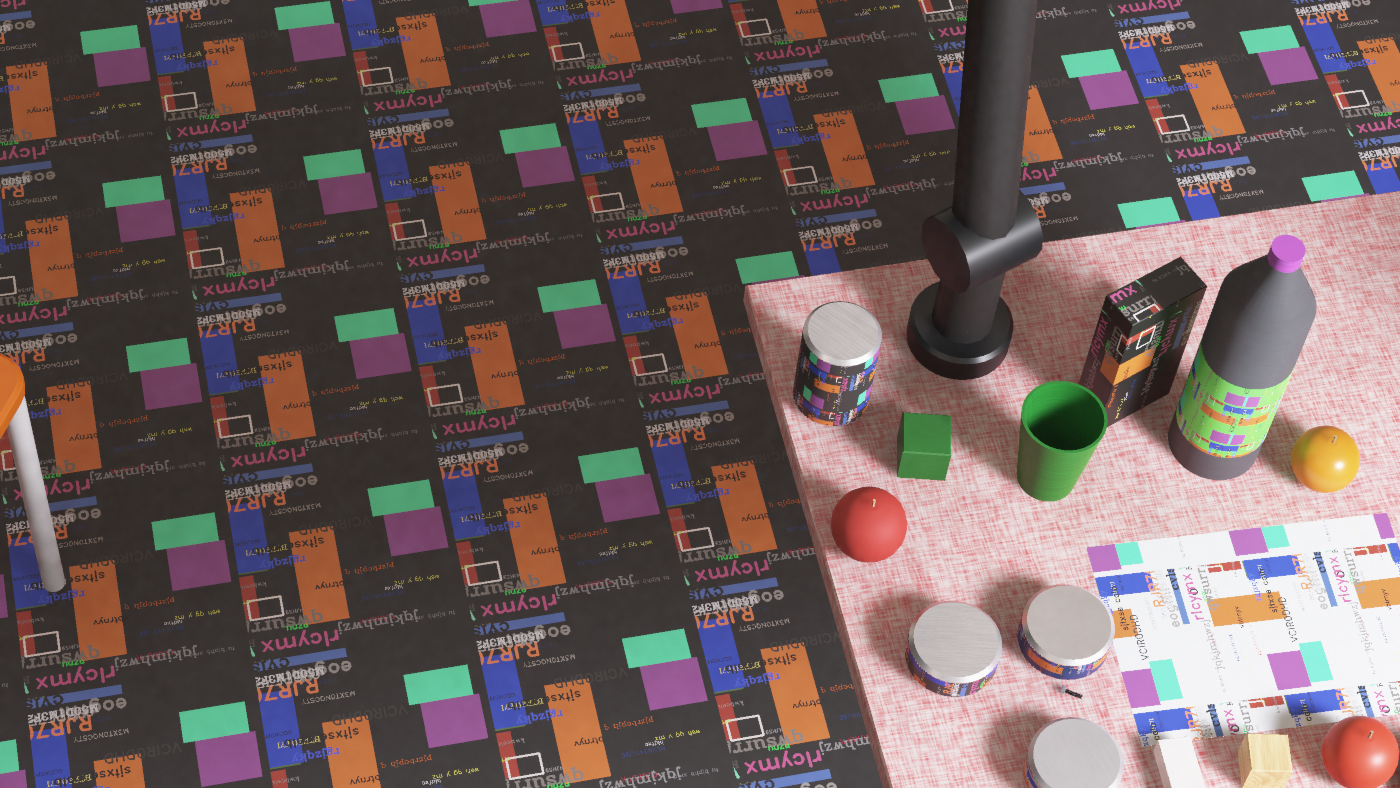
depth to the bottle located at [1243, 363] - 8.7 feet
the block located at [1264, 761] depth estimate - 8.5 feet
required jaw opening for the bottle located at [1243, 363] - 0.3 feet
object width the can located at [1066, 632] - 0.3 feet
